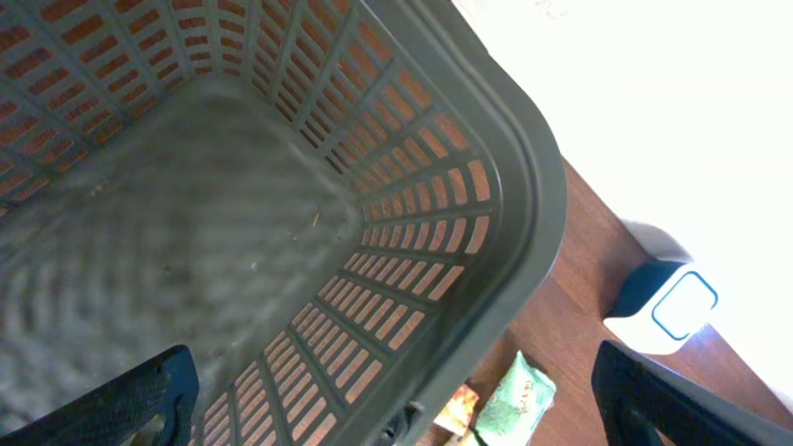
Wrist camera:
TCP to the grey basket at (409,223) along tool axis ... 24 cm.
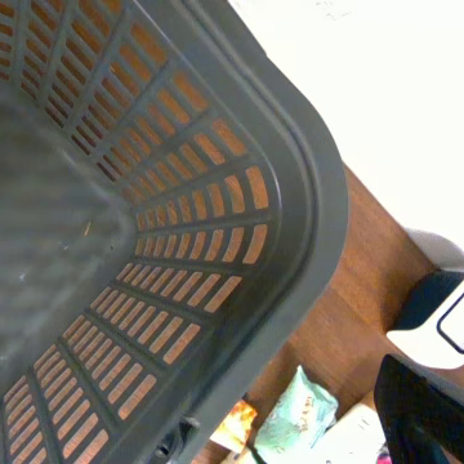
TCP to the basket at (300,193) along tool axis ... 13 cm.
